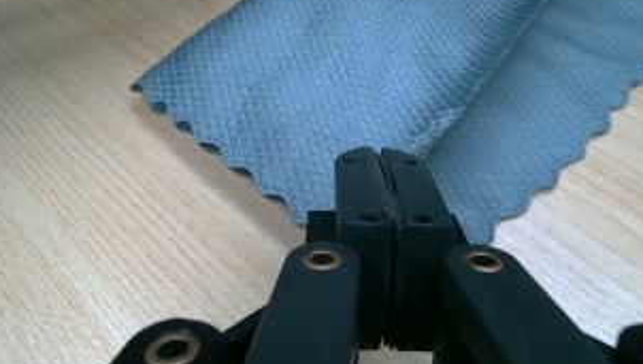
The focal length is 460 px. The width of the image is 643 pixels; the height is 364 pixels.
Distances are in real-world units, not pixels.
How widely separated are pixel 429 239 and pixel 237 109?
0.296 feet

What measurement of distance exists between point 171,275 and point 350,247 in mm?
68

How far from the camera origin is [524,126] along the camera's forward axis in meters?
0.140

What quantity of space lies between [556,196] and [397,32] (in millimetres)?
80

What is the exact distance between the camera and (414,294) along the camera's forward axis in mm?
77

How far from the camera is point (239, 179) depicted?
0.454 feet

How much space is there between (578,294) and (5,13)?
0.785 ft

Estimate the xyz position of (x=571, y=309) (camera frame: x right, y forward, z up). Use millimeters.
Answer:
(60, 110, -31)

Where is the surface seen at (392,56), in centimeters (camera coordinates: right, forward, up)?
(2.5, 16.0, 4.4)

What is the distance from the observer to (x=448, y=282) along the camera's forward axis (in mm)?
69

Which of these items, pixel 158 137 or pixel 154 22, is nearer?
pixel 158 137

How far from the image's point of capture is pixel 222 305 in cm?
12.0

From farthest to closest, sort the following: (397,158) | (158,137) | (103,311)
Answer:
(158,137), (103,311), (397,158)

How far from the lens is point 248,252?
12.7 centimetres

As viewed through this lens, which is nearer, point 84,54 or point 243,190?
point 243,190

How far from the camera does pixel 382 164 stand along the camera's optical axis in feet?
0.323

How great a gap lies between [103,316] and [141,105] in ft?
0.242

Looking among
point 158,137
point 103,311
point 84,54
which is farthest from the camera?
point 84,54

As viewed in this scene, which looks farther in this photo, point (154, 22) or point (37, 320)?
point (154, 22)

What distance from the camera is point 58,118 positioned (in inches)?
6.40

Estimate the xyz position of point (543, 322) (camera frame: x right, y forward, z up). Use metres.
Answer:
(0.028, 0.057, -0.017)

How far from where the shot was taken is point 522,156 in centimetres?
13.4

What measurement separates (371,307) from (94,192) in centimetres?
10.2
